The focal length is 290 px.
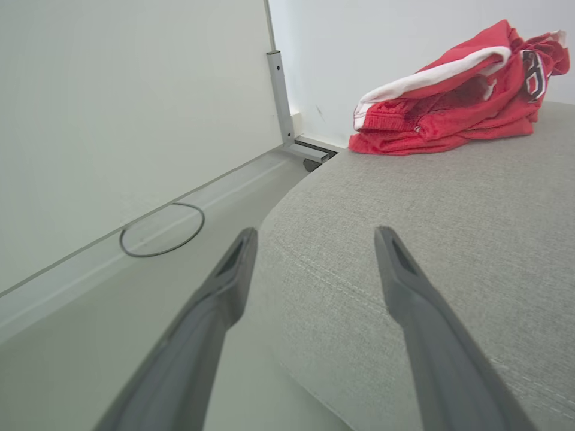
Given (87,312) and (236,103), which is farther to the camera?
(236,103)

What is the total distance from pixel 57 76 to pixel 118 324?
50.0cm

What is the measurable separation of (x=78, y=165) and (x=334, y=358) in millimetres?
668

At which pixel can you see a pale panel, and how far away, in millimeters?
(79, 120), 627 millimeters

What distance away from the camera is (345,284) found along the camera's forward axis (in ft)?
0.797

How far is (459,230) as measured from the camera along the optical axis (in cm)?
23.8

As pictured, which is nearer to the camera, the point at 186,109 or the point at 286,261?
the point at 286,261

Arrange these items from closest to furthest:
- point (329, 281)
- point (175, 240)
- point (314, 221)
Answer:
point (329, 281) < point (314, 221) < point (175, 240)

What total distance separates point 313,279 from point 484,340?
138 mm

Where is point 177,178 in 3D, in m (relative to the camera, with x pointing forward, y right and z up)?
(0.818, -0.295, 0.100)

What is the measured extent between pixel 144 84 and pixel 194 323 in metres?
0.769

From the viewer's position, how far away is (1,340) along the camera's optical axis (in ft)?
2.040

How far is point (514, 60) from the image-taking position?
11.56 inches

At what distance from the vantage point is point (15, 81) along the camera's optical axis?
21.19 inches

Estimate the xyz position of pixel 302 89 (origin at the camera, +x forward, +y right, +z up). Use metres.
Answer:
(1.041, 0.055, 0.441)

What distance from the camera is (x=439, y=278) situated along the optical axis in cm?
21.4

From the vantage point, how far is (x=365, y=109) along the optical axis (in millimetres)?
339

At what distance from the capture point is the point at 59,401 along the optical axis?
492 millimetres
